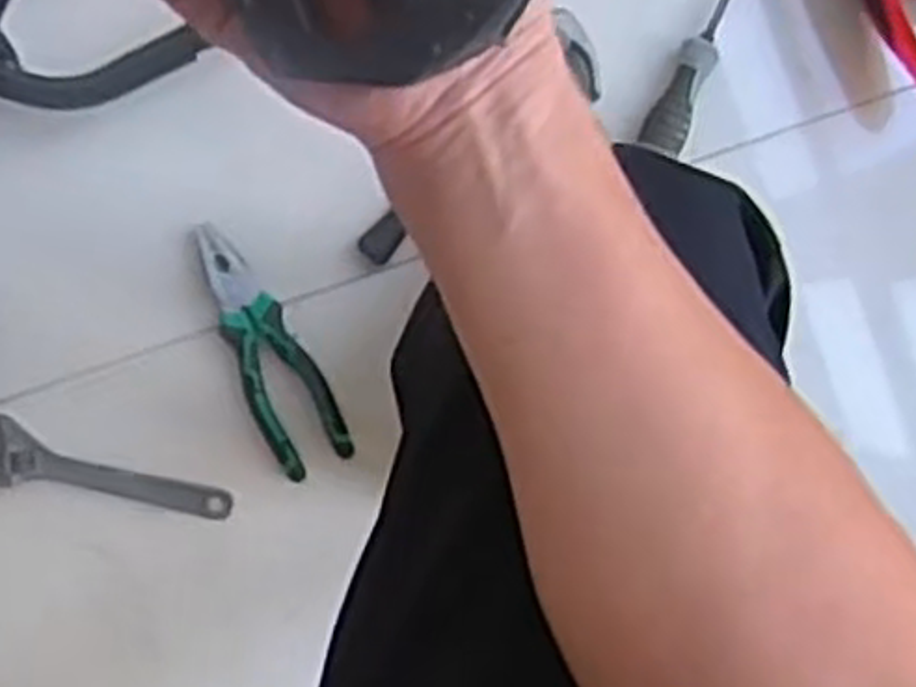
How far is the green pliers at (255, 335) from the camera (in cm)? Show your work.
Opposite edges: (193, 233), (305, 475)
True span across the line of sight: about 19.2 cm
Span in pixels = sqrt((305 - 193)^2 + (475 - 233)^2) = 267 px
Focal length: about 1260 px
Distance from the camera = focal length * true span / span in pixels = 1260 * 19.2 / 267 = 90.6 cm
